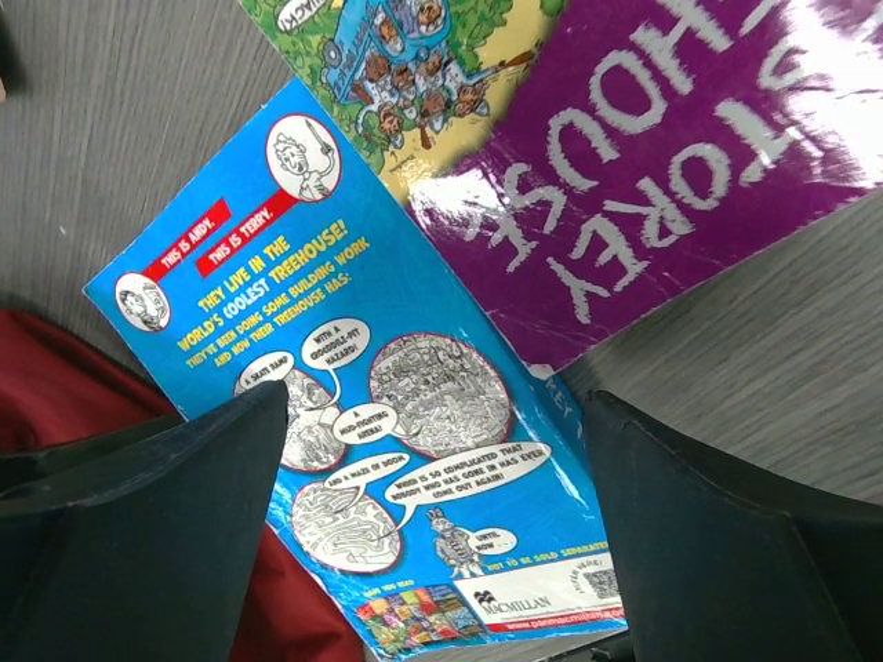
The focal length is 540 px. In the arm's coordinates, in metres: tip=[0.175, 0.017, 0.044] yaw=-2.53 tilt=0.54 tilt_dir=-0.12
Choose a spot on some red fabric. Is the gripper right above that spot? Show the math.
Red fabric: pixel (65, 392)
Going straight down, the gripper lands at: (449, 375)
Gap right in the picture ≈ -0.187 m
Gap up in the picture ≈ -0.058 m
Picture right, in the arm's axes = (cos(yaw), sin(yaw)) = (cos(-2.53), sin(-2.53)) = (-0.819, -0.574)
Picture up, in the arm's axes = (-sin(yaw), cos(yaw)) = (0.574, -0.819)
Move = gap right × picture right + gap up × picture up = -0.187 × (-0.819, -0.574) + (-0.058) × (0.574, -0.819) = (0.120, 0.155) m
New position = tip + move = (0.175, 0.017) + (0.120, 0.155) = (0.295, 0.172) m
Length of the move = √(0.120² + 0.155²) = 0.196 m
Lined up (within 0.02 m)? 0.196 ≥ 0.02, so no
